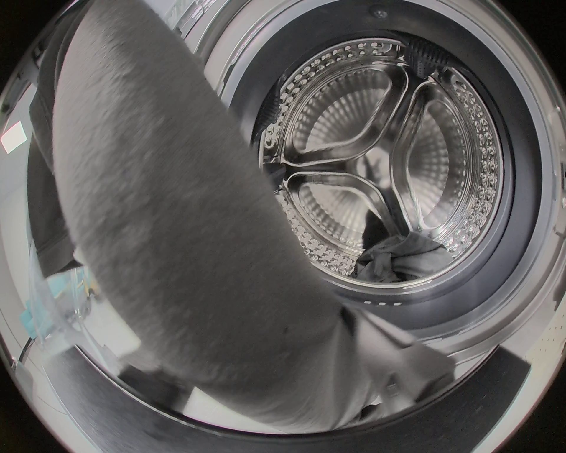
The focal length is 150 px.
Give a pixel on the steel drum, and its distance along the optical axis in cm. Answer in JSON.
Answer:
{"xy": [383, 147], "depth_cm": 27.4}

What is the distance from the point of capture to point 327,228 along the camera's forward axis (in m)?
0.45

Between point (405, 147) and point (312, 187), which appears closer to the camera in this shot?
point (405, 147)

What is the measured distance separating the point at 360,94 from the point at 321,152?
0.17 meters

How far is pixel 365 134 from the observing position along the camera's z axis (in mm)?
285

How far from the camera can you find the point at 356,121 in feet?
0.94

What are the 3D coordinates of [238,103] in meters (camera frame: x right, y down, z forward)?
(-0.042, -0.115, 0.117)

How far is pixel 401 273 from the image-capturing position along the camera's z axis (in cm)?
22.4

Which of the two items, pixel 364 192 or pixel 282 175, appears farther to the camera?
pixel 282 175

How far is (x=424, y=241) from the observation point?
207 mm

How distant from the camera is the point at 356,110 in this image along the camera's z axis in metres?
0.28

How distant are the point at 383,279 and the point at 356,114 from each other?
1.148 ft

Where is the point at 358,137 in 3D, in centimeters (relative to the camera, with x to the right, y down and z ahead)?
(16.9, -20.0, 29.7)

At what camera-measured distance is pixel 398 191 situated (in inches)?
11.55

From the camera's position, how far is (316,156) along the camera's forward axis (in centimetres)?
37.3

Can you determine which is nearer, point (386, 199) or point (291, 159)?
point (386, 199)

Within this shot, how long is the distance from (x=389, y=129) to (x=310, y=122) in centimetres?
19.3

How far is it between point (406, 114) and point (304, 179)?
30.6cm
